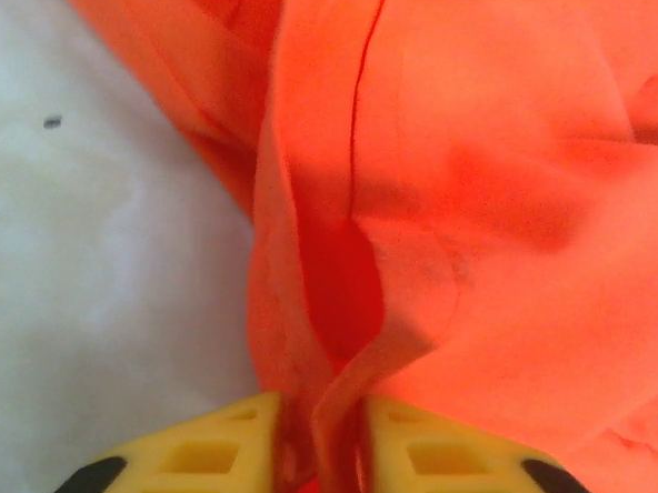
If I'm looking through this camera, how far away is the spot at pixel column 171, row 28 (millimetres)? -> Roughly 111 millimetres
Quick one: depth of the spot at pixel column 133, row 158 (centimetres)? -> Roughly 11.4 centimetres
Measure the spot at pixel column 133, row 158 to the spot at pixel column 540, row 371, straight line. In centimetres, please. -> Roughly 12.2 centimetres
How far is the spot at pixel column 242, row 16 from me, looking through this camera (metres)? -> Roughly 0.123 metres
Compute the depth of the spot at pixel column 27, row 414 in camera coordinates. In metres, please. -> Roughly 0.094 metres
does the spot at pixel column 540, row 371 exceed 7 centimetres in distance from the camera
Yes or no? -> Yes
